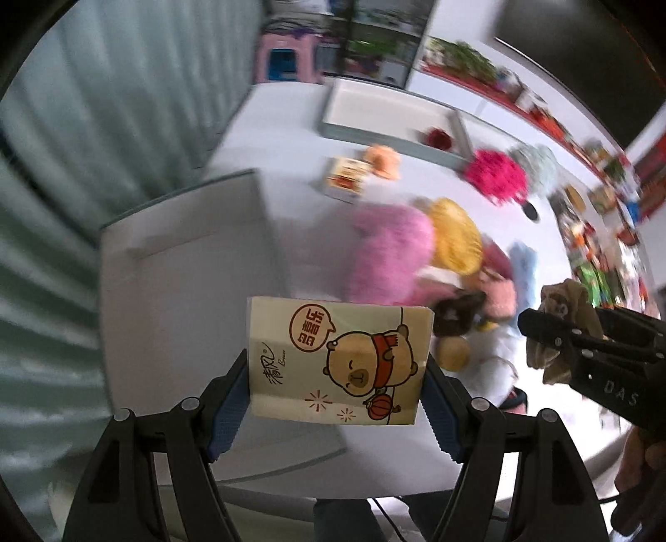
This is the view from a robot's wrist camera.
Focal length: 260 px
The distance from the tissue pack located at column 337, row 359 to the spot at column 278, row 275 is 23.1 centimetres.
The z-distance from the camera to the tissue pack located at column 337, row 359 is 9.5 centimetres.
The depth of the spot at column 178, row 349 is 26.2 centimetres.
Seen from the camera, the spot at column 275, row 369 lies at a depth of 9.5 centimetres.
